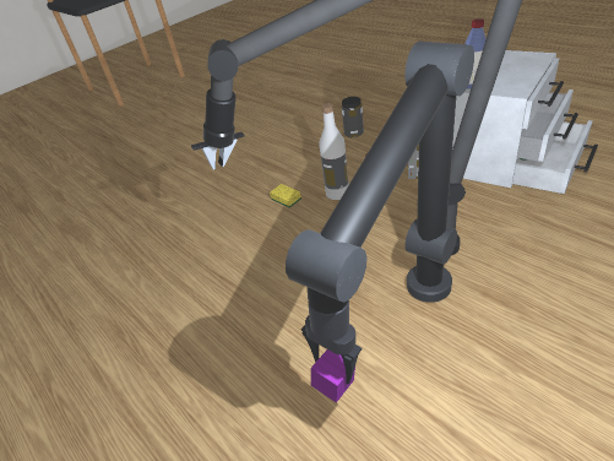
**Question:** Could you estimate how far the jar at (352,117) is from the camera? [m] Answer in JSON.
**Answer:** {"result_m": 1.72}

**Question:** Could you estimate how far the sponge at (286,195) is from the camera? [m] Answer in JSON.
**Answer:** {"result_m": 1.50}

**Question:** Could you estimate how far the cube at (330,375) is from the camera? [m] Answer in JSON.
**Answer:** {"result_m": 0.80}

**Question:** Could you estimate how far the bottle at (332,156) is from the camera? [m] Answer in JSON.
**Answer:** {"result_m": 1.39}

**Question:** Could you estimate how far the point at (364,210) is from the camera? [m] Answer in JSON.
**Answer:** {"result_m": 0.68}

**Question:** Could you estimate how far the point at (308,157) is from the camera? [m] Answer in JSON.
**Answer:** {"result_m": 1.72}

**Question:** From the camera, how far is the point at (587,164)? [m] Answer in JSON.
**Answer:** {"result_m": 1.36}

